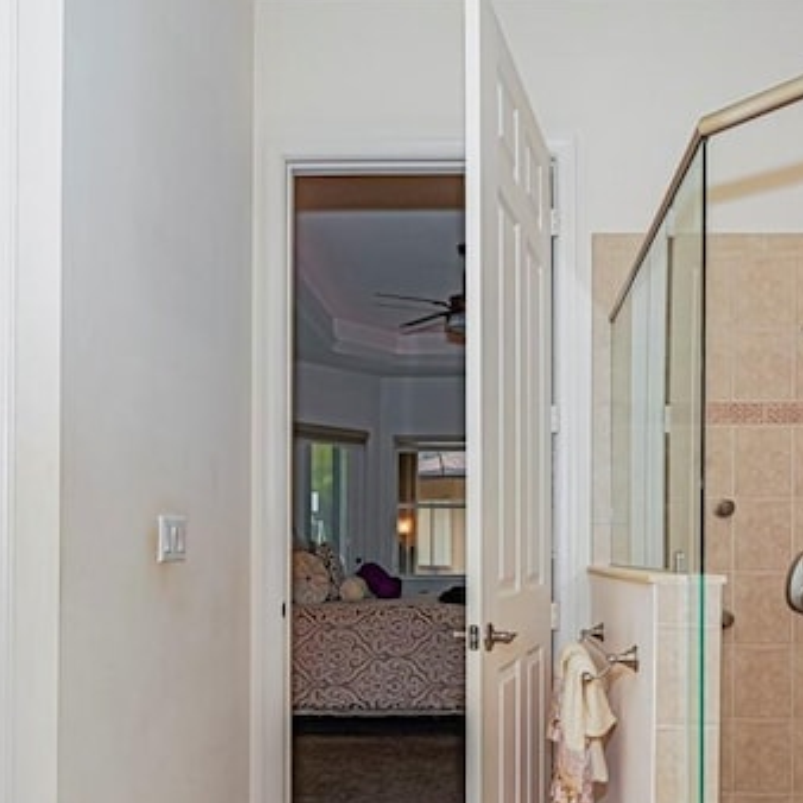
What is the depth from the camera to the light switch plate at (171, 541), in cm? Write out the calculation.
Edge pixels: (170, 514), (169, 563)
Physical span across the view ≈ 11.7 cm
Apparent span = √((170 - 169)² + (563 - 514)²) = 49 px
Focal length ≈ 870 px
Distance from the camera = focal length · physical span / apparent span = 870 · 11.7 / 49 = 207.7 cm
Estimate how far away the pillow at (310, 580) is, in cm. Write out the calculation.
Edge pixels: (305, 550), (305, 604)
Physical span across the view ≈ 37.7 cm
Apparent span = 604 - 550 = 54 px
Distance from the camera = focal length · physical span / apparent span = 870 · 37.7 / 54 = 607.4 cm
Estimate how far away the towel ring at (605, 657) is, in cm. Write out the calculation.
Edge pixels: (596, 623), (622, 675)
Physical span across the view ≈ 13.5 cm
Apparent span = √((622 - 596)² + (675 - 623)²) = 58 px
Distance from the camera = focal length · physical span / apparent span = 870 · 13.5 / 58 = 202.5 cm
